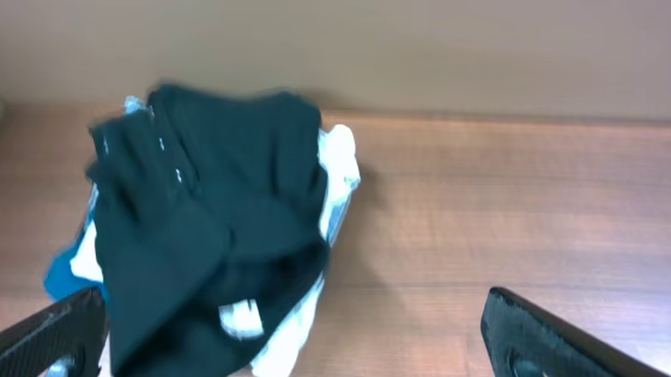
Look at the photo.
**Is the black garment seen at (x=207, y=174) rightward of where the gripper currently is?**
No

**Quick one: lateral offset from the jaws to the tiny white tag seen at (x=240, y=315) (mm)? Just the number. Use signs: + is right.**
-43

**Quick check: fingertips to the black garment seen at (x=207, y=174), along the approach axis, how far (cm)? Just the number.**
21.3

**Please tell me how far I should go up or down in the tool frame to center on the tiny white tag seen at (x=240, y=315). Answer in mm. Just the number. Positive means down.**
160

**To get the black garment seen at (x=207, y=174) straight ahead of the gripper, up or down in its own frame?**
down

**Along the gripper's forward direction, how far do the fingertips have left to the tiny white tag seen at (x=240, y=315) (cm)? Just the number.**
14.7

